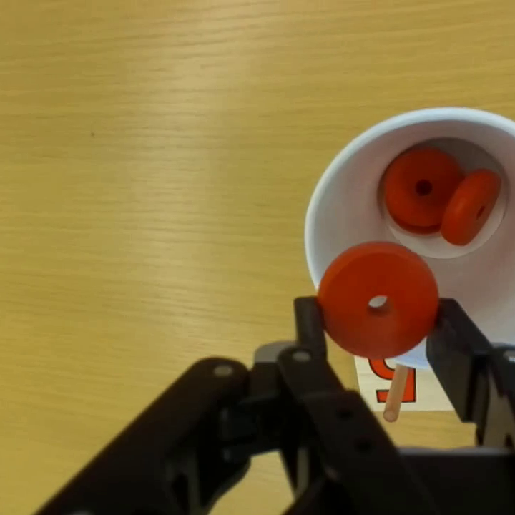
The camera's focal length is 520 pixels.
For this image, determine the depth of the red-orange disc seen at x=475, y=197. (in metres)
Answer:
It's 0.230 m away.
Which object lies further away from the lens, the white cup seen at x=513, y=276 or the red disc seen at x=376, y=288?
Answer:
The white cup lies farther out.
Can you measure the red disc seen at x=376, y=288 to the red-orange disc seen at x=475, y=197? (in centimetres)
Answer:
My estimate is 9.6 cm.
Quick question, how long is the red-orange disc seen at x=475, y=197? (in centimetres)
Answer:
3.5 cm, roughly.
